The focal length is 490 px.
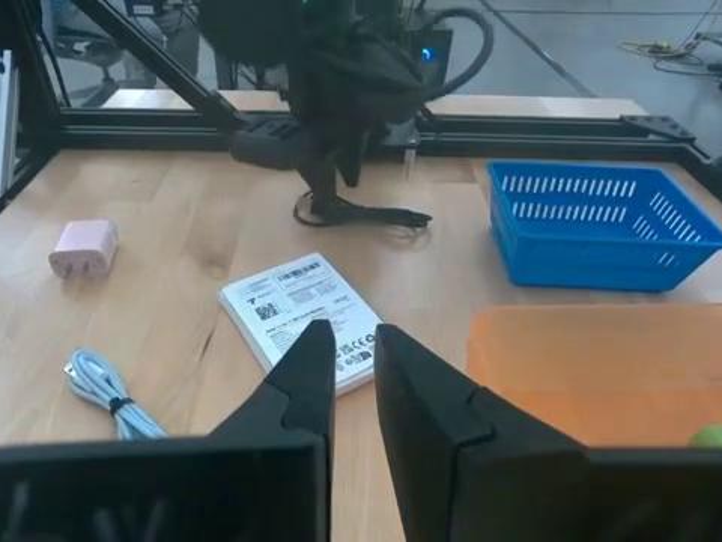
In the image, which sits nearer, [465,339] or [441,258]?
[465,339]

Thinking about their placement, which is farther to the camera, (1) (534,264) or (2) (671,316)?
(1) (534,264)

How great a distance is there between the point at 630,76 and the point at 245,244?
3784mm

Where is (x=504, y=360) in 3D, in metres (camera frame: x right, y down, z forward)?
(0.085, 0.053, 0.301)

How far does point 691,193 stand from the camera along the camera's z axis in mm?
530

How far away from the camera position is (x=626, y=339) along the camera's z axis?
1.005 feet

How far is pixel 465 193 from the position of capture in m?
0.506

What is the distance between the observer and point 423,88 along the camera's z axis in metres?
0.343

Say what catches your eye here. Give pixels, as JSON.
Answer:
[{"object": "black cord", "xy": [369, 214]}]

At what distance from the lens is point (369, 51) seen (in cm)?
33.4

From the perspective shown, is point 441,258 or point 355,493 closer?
point 355,493

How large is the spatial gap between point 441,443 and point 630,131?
25.64 inches

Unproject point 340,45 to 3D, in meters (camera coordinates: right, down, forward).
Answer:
(-0.014, -0.151, 0.327)

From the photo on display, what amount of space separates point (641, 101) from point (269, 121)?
336.2 centimetres

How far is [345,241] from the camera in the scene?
0.429 m

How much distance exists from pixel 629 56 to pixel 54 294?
4315 mm

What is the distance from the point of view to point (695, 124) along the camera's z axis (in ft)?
9.303

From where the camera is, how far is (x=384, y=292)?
0.382m
